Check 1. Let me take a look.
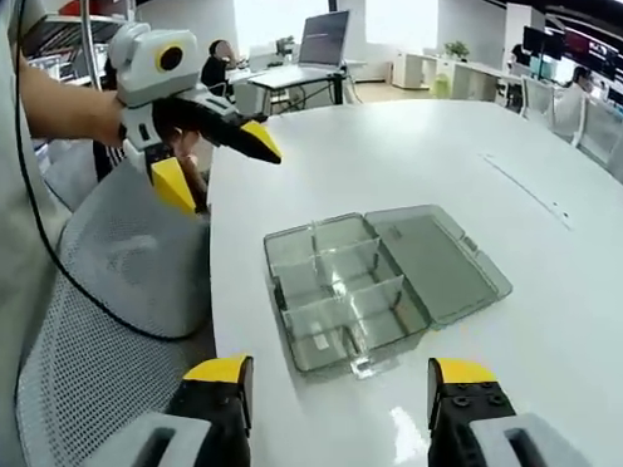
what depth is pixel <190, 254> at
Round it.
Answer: 35cm.
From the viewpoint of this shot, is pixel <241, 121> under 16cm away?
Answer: No.
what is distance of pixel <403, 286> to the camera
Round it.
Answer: 23cm.
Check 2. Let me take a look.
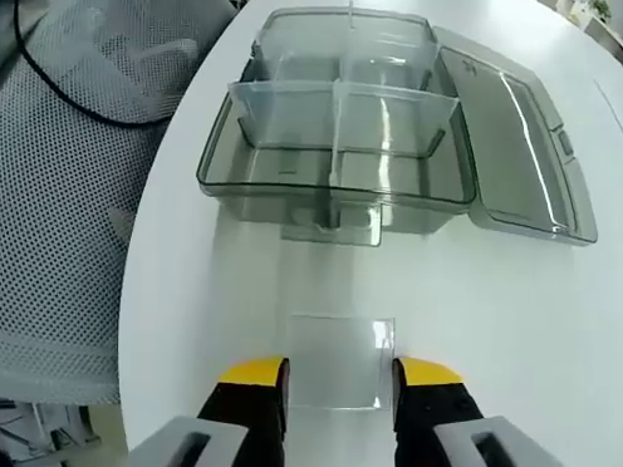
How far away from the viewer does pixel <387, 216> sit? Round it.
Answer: 12cm.
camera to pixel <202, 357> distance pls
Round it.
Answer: 12cm.
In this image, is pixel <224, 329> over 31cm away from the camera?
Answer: No.
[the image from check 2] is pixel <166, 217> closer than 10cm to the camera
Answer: No.
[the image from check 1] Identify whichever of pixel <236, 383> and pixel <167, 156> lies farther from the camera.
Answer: Pixel <167, 156>.
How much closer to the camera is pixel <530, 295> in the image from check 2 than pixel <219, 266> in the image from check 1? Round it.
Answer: 21cm.
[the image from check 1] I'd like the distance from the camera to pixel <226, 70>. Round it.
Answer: 297cm.
